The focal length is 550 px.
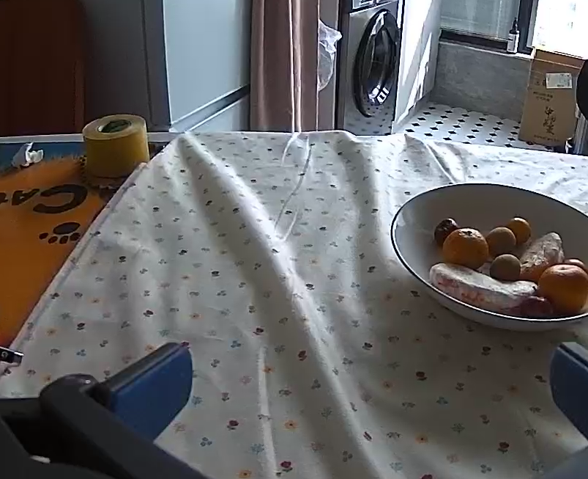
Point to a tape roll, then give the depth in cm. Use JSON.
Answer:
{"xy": [115, 147], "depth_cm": 60.2}

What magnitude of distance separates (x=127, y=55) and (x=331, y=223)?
0.78 metres

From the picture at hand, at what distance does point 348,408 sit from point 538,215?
0.942 ft

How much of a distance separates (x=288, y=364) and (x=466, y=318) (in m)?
0.14

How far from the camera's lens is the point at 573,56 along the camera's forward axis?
2317 mm

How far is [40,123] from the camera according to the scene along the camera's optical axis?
105.8 centimetres

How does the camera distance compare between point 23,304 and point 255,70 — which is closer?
point 23,304

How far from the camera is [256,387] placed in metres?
0.36

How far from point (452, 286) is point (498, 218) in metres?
0.14

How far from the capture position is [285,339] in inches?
15.26

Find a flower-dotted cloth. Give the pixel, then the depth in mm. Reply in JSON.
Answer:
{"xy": [271, 286], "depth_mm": 434}

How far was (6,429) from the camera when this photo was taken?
0.248 feet

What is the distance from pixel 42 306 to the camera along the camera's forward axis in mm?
415

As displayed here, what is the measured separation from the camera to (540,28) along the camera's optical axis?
2608mm

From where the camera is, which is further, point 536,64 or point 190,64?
point 536,64

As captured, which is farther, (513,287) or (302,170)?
(302,170)

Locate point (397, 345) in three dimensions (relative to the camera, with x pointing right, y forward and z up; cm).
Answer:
(7.4, 38.5, -7.7)

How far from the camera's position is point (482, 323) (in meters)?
0.40

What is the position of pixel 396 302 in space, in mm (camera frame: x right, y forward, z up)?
(79, 419, -49)
